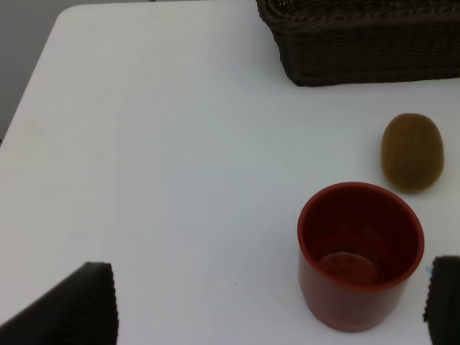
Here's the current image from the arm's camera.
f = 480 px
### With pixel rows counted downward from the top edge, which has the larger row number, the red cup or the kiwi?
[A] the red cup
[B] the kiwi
[A]

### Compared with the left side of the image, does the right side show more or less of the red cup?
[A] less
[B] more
[B]

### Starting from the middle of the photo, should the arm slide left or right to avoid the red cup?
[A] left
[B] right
[A]

